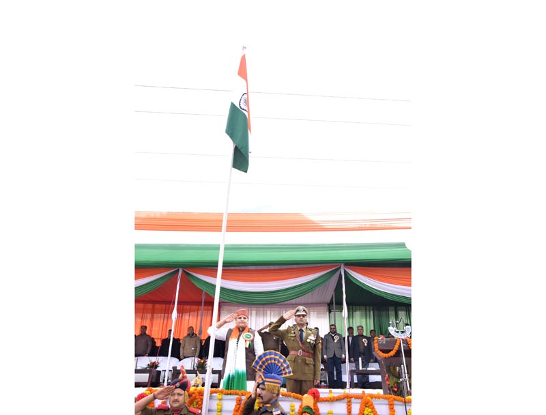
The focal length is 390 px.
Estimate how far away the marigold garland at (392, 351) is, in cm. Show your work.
Opposite edges: (373, 342), (401, 342)
Actual span: about 35.4 cm
Span in pixels = 401 - 373 = 28 px
Depth = focal length * actual span / span in pixels = 390 * 35.4 / 28 = 493.1 cm
